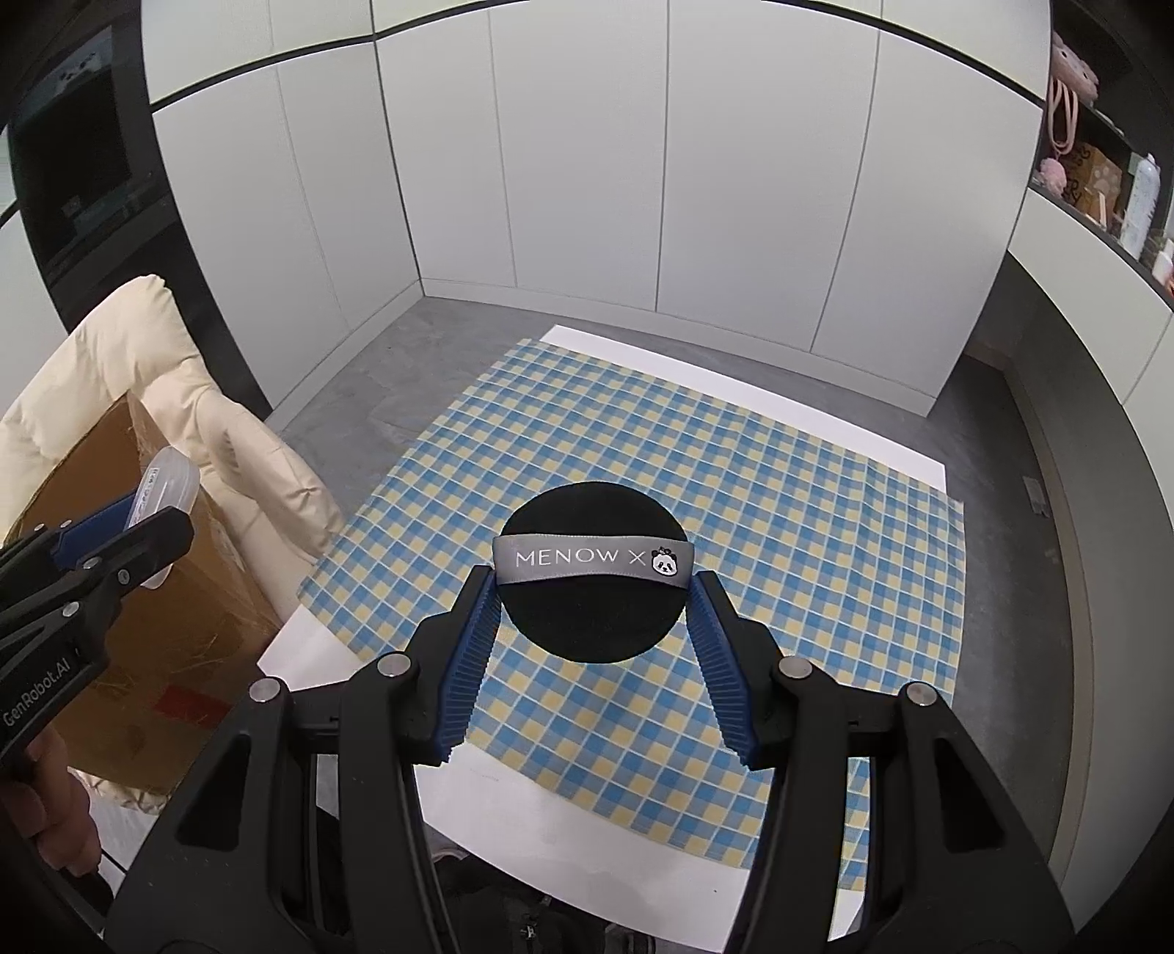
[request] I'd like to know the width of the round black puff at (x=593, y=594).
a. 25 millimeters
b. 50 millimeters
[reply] b. 50 millimeters
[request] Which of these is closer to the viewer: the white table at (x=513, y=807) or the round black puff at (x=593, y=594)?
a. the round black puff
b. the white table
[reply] a. the round black puff
